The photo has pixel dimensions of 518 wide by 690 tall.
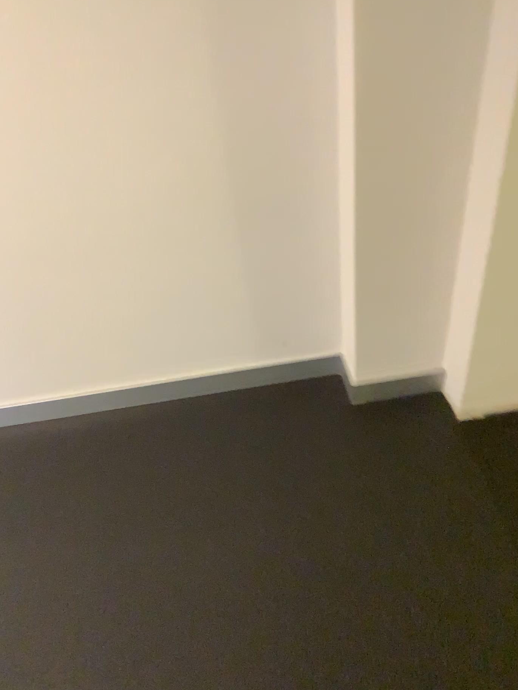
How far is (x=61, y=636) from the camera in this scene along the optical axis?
1339 millimetres

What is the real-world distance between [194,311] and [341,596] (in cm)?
79

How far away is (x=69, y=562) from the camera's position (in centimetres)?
146

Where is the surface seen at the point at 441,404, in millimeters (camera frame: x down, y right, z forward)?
(168, 513, 1698)

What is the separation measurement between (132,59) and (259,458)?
101 cm

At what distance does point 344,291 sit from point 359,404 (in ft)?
1.14

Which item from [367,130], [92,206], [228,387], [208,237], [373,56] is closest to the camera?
[373,56]

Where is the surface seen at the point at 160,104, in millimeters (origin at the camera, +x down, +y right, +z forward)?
(-494, -202, 1227)

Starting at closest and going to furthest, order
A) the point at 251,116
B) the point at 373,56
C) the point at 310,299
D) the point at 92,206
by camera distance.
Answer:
the point at 373,56 → the point at 251,116 → the point at 92,206 → the point at 310,299

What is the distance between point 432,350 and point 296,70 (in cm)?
81

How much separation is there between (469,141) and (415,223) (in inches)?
8.1

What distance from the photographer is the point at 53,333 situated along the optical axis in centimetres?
161

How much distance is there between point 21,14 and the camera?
1.09 m

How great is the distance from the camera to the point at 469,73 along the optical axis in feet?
3.70

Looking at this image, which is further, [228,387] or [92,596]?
[228,387]

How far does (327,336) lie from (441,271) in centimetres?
40

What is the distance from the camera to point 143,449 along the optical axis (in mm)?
1697

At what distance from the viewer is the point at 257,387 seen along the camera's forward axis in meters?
1.80

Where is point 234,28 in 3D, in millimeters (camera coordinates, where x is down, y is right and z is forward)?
(-606, -47, 1140)

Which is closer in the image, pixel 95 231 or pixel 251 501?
pixel 95 231

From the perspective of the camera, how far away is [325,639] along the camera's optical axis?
127 centimetres

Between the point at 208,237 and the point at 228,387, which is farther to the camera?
the point at 228,387

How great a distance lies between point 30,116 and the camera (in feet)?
3.99
